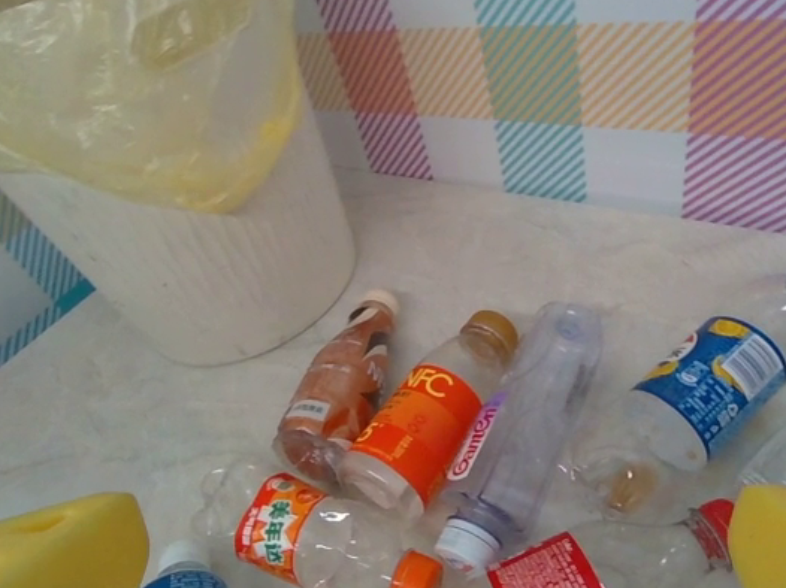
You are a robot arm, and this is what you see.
**Question:** Along the horizontal axis of the image, is the blue-labelled bottle @ (710,378) left or right of the orange-capped bottle @ (316,538)?
**Answer:** Right

**Question:** Is 70 mm forward too short, in the sense that the gripper's fingertips would stop short of the orange-capped bottle @ (316,538)? Write 1 for yes and 0 for no.
**Answer:** 1

**Question:** Which way along the image's horizontal axis does the blue-labelled bottle @ (710,378) need to go to meet the orange NFC bottle @ (422,417)? Reply with left or right.
**Answer:** Left

**Question:** In the image, is the orange-capped bottle @ (316,538) down or up with respect to the blue-labelled bottle @ (710,378)?
**Answer:** Down

**Question:** Would the gripper's fingertips pass the orange NFC bottle @ (422,417) on a forward move of 140 mm? Write 1 for yes and 0 for no.
**Answer:** 0

**Question:** In the image, is the orange-capped bottle @ (316,538) down or up with respect to the orange NFC bottle @ (422,417)?
**Answer:** Down

